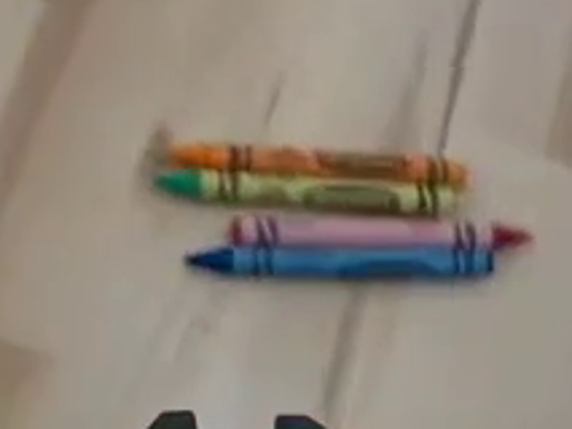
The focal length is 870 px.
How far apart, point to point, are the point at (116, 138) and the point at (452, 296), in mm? 111 millimeters
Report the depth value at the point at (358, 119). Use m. It's about 0.281 meters away.
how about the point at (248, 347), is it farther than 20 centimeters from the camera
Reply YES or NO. YES
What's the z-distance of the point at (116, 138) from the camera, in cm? About 25.9 centimeters from the camera.
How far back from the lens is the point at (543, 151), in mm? Roughly 293 millimeters.
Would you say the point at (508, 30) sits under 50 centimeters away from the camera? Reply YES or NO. YES
